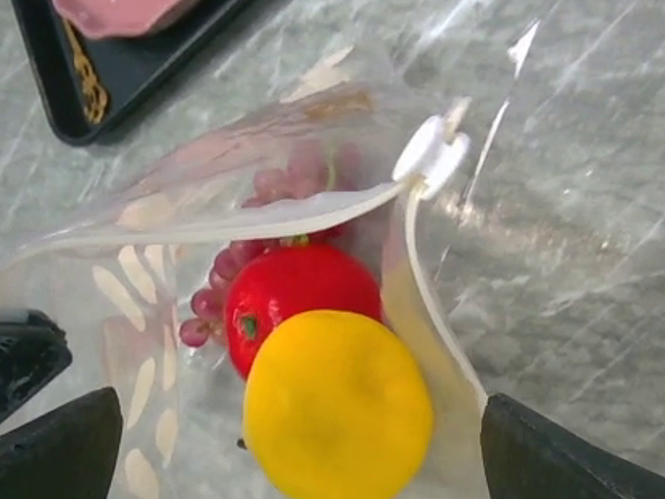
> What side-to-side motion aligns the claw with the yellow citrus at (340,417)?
0.013 m right
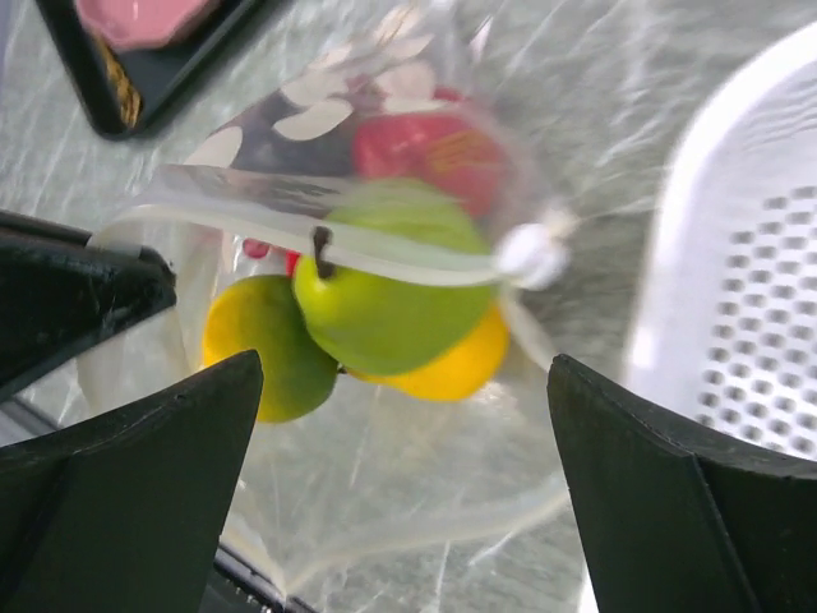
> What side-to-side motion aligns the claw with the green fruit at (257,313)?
0.066 m left
